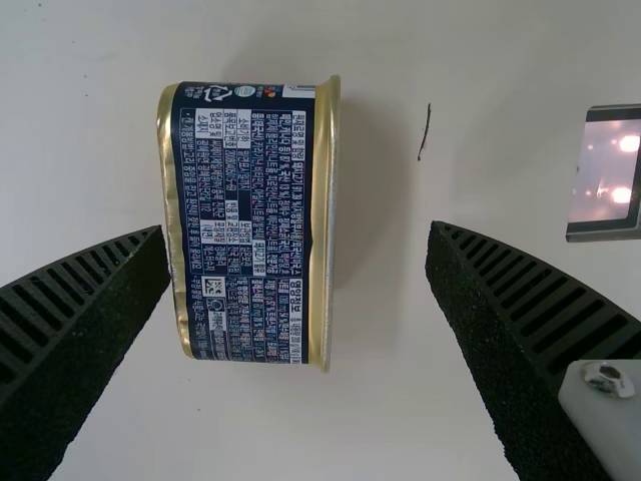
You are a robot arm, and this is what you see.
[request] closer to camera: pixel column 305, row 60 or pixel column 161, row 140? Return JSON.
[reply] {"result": "pixel column 161, row 140"}
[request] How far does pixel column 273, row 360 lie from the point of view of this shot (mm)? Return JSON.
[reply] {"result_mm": 132}
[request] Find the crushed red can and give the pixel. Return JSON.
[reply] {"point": null}
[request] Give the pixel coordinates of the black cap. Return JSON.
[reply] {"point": null}
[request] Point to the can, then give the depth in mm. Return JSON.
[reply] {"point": [245, 220], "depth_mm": 114}
